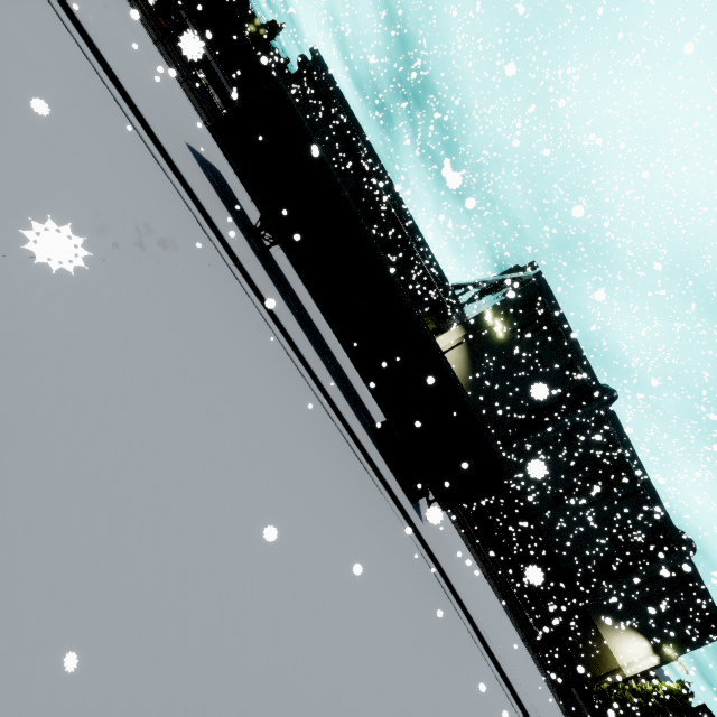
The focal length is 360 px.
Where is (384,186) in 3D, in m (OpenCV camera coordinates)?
(2.86, -18.71, 39.00)

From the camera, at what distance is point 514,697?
39.4 feet

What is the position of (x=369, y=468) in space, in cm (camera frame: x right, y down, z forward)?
(33, 345, 1122)

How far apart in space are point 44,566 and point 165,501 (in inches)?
48.7

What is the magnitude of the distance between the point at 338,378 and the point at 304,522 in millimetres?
7710

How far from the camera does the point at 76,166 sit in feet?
18.5

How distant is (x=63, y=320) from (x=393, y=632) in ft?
24.4

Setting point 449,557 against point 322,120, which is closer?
point 449,557

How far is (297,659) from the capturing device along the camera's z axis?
420 centimetres

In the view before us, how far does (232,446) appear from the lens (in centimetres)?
532

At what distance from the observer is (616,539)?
35.0m

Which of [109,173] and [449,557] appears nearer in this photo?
[109,173]

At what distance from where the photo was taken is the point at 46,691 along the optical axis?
219 cm

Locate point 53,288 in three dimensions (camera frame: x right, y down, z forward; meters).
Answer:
(-3.33, -0.76, 3.91)

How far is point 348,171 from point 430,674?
4161cm

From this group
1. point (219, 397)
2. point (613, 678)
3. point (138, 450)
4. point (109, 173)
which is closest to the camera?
point (138, 450)

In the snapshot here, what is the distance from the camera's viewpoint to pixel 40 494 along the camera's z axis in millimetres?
2723

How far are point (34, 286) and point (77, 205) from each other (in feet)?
6.93

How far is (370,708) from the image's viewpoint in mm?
4945

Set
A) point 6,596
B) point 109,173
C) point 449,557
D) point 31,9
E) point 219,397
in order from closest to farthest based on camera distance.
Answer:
point 6,596 < point 219,397 < point 109,173 < point 31,9 < point 449,557

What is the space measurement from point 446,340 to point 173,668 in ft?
100

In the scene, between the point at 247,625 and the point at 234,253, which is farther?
the point at 234,253

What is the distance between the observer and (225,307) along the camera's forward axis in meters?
8.00
